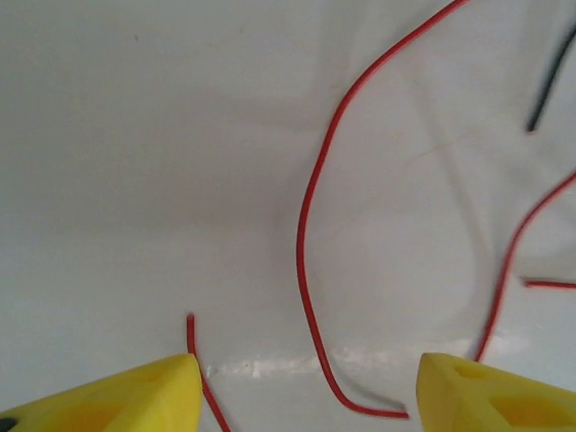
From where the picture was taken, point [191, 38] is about 159 millimeters away.
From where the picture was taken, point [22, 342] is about 170 millimeters away.
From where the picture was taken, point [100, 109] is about 161 millimeters away.
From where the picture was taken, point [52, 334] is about 170 millimeters away.
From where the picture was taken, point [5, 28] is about 157 millimeters away.
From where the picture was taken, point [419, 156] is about 166 millimeters away.
